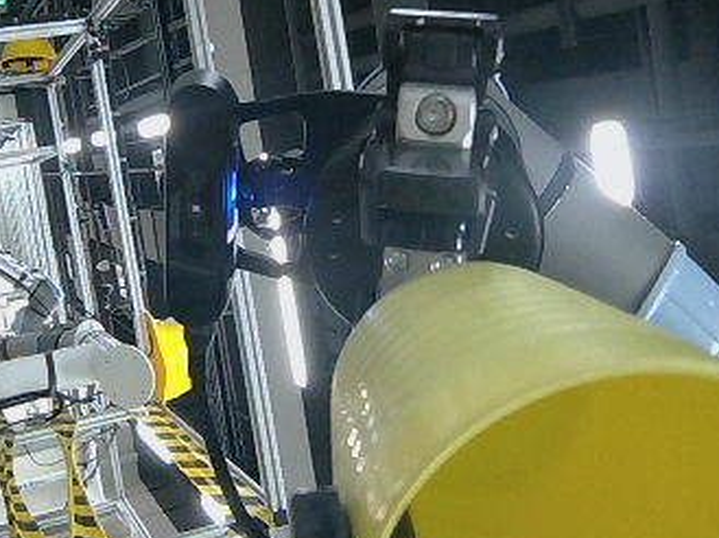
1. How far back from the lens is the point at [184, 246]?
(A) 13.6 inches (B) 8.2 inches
A
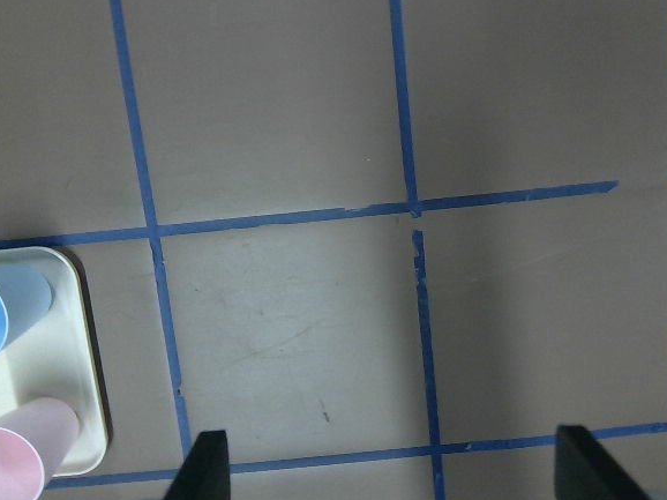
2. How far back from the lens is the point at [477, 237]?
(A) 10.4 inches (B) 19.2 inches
B
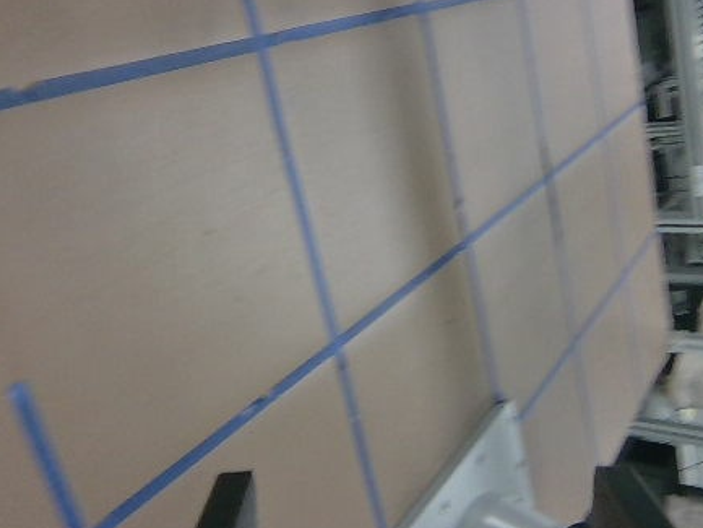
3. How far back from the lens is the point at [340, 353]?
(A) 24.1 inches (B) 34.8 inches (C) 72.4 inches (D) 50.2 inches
A
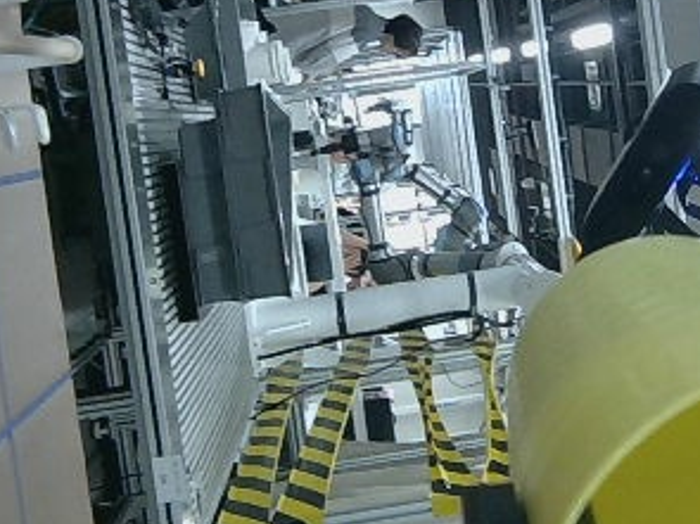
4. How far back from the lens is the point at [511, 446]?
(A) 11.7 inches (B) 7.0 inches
B
